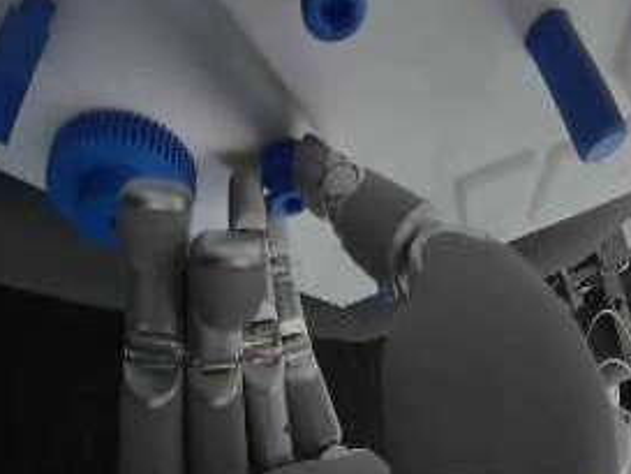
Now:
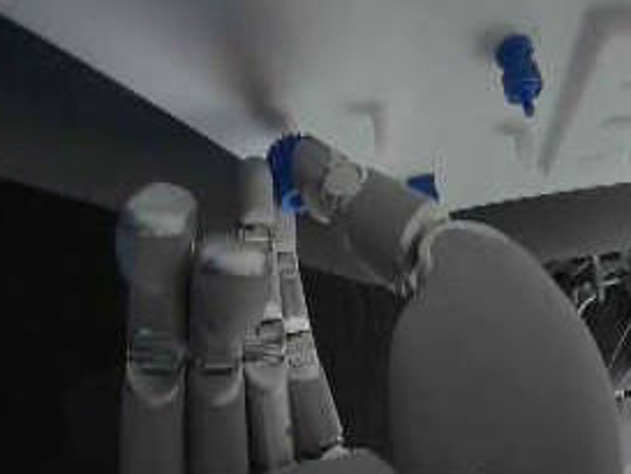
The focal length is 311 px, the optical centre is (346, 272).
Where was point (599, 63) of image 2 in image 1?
[469, 200]
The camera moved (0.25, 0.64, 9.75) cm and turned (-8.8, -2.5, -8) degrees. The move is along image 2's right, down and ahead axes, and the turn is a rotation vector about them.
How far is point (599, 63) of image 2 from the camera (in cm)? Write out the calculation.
Match in image 1: (469, 200)
Lens distortion: too large to triangulate
Estimated depth ≈ 7.9 cm
